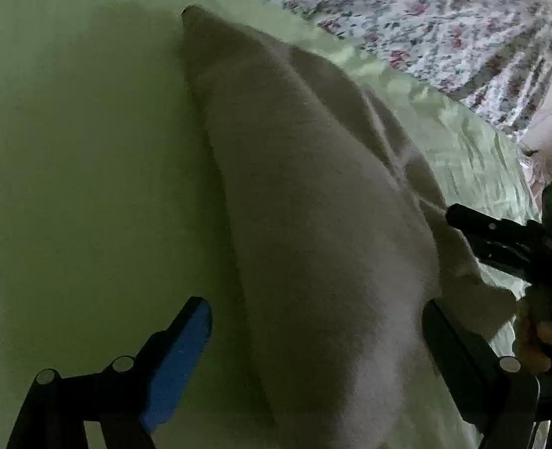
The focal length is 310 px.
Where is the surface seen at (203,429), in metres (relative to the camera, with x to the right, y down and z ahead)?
(-0.042, 0.108, 0.136)

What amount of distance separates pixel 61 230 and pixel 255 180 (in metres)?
0.12

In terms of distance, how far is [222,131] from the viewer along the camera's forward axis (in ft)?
0.63

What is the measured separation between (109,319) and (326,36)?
410 millimetres

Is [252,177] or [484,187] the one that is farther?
[484,187]

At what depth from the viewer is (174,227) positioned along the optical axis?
0.596 ft

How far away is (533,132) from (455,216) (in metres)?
1.33

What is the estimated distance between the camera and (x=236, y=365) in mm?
163

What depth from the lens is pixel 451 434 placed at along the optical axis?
7.62 inches

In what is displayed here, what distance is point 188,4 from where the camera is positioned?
25.4 centimetres

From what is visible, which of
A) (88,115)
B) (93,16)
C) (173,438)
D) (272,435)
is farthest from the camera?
(93,16)

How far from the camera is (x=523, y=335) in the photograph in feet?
0.59

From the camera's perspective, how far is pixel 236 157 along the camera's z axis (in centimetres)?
18.1

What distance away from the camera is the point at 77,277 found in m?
0.14

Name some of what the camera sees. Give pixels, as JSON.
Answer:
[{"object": "folded grey fleece garment", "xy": [313, 232]}]

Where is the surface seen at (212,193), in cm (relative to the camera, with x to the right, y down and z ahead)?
(-4.3, -2.1, 20.5)

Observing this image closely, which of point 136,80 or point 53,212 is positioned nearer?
point 53,212

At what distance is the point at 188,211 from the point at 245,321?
76 millimetres
